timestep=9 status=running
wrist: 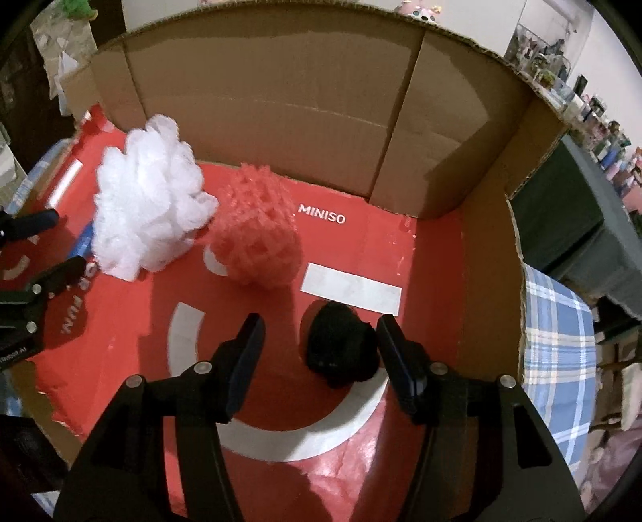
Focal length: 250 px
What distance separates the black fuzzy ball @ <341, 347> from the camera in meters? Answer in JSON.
{"estimate_m": 0.115}
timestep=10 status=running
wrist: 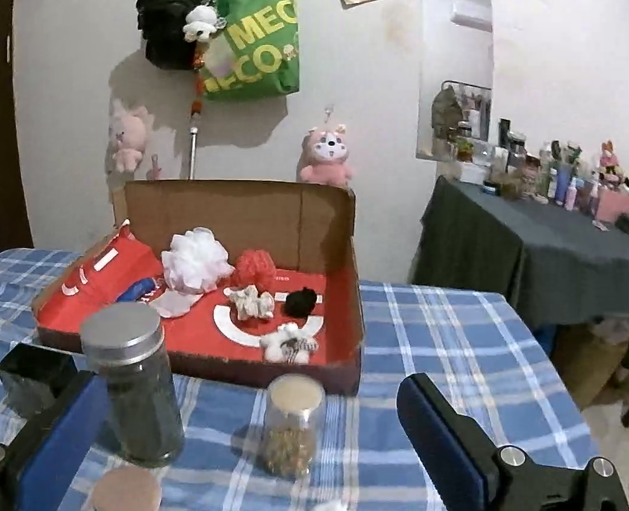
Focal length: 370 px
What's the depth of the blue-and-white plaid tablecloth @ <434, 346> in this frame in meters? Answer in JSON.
{"estimate_m": 0.430}
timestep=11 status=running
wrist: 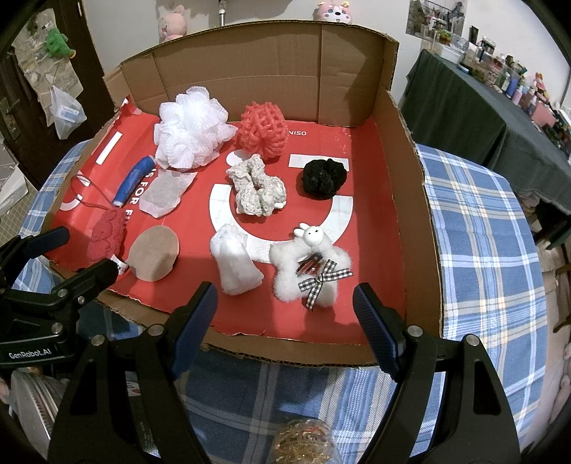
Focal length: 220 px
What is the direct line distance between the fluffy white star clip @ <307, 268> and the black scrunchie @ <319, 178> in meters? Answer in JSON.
{"estimate_m": 0.080}
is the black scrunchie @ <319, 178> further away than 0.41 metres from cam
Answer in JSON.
{"estimate": false}
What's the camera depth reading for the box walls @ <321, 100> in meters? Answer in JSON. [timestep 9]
{"estimate_m": 0.127}
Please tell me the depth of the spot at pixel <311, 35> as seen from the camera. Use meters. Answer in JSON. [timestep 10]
{"estimate_m": 1.172}
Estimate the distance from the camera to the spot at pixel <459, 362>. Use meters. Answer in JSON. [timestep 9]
{"estimate_m": 0.108}
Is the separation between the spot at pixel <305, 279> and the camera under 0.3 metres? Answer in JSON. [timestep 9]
{"estimate": true}
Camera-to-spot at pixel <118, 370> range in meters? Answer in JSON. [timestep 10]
{"estimate_m": 0.199}
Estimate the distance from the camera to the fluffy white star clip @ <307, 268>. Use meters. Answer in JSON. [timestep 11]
{"estimate_m": 0.159}
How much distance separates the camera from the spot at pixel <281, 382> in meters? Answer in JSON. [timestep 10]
{"estimate_m": 0.250}
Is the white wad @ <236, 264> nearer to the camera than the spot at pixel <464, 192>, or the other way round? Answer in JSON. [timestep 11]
{"estimate": "white wad @ <236, 264>"}
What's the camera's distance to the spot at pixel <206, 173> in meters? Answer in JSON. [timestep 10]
{"estimate_m": 1.378}
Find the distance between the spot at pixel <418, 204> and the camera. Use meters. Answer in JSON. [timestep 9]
{"estimate_m": 0.174}
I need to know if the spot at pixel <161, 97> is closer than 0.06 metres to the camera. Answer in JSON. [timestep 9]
{"estimate": false}
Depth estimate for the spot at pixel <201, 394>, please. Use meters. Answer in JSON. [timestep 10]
{"estimate_m": 0.321}
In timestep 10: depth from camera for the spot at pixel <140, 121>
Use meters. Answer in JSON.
{"estimate_m": 1.239}
